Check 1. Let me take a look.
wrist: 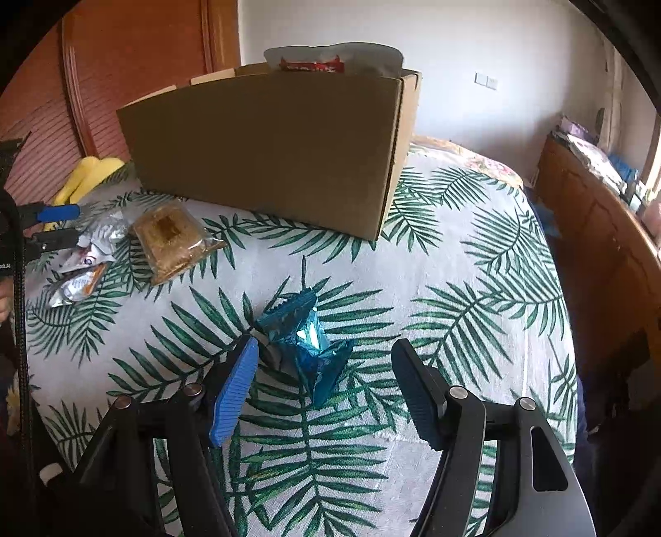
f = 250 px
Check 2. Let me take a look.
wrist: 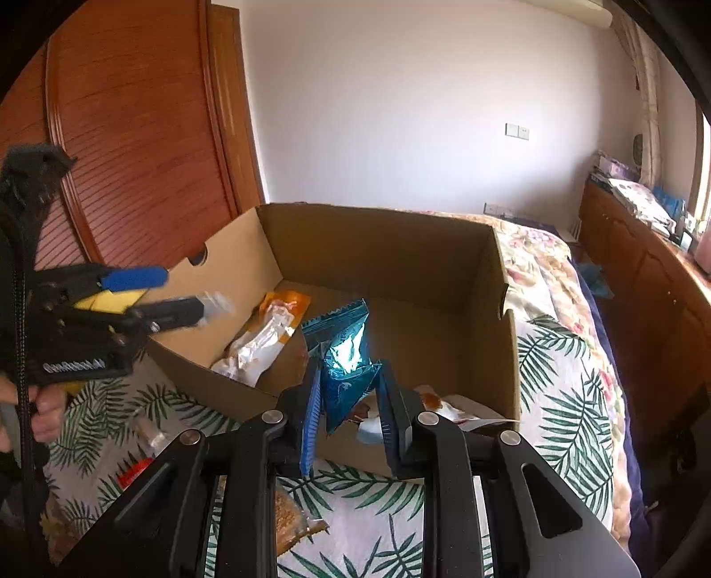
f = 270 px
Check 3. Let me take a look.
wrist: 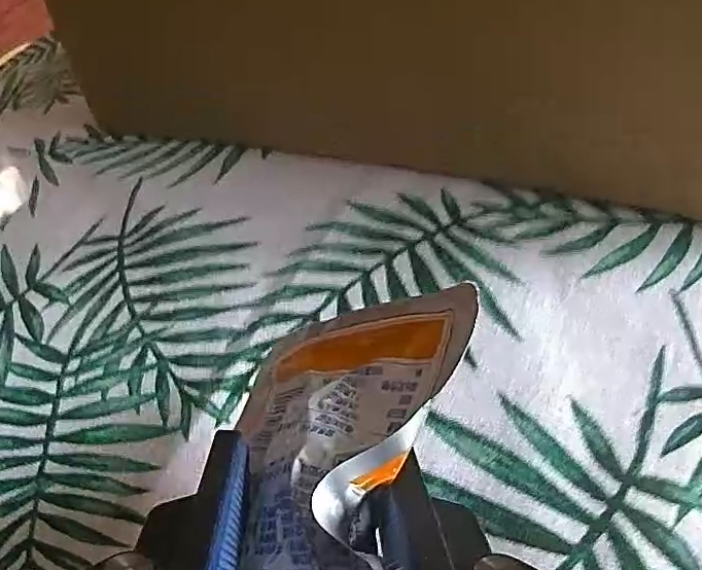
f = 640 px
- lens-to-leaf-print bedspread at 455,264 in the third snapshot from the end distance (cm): 18
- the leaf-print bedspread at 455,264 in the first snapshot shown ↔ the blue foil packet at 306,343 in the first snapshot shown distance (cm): 14
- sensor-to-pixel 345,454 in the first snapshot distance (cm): 10
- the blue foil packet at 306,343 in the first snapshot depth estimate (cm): 12
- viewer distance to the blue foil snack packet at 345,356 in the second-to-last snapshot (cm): 11
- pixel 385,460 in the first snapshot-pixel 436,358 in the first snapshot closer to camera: pixel 385,460 in the first snapshot
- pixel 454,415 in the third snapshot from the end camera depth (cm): 6
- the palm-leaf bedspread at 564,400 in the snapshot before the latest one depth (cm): 22
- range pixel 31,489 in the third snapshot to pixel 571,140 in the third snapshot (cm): 19
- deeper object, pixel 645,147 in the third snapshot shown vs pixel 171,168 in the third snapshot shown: pixel 171,168 in the third snapshot shown
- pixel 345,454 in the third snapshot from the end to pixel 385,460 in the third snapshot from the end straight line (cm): 2
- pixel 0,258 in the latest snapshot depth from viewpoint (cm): 23
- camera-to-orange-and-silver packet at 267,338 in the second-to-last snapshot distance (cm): 31
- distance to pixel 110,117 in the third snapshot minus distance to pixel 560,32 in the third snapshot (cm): 12
